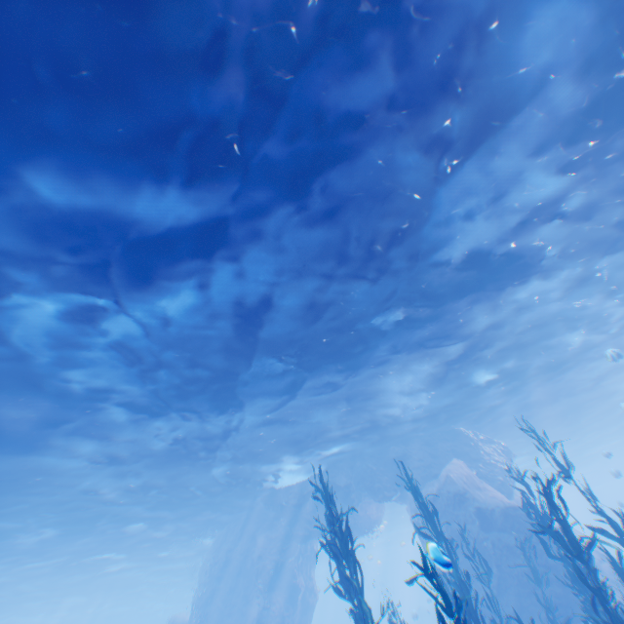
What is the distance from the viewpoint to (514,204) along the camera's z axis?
9281 mm

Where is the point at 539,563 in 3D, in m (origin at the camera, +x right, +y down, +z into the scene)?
(9.54, 10.52, 13.07)

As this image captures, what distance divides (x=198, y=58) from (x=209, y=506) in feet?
81.1

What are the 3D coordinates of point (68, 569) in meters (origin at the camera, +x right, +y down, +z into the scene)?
(-19.33, 20.50, 24.80)

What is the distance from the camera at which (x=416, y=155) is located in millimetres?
7613

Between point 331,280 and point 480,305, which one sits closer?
point 331,280

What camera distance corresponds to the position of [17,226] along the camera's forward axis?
6.79m

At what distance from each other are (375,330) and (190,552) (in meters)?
31.0

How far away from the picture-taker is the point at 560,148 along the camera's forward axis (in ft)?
27.3

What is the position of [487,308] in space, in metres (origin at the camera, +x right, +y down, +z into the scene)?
(7.08, -0.14, 12.62)

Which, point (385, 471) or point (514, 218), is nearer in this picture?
point (514, 218)

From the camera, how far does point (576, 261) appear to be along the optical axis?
464 inches

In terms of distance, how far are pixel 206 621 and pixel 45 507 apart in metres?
15.2

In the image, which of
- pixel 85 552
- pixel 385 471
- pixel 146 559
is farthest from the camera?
pixel 146 559

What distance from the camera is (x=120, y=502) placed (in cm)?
1800

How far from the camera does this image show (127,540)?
22.9 meters

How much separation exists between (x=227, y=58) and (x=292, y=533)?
26.1 metres

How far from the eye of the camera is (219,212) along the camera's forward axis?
24.7 ft

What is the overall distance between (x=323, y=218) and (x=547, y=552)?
1169cm

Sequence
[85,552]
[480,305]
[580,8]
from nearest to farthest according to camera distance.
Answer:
1. [580,8]
2. [480,305]
3. [85,552]

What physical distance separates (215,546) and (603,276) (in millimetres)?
30108

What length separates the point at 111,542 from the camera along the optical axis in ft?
73.8

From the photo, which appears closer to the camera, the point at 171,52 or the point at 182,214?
the point at 171,52
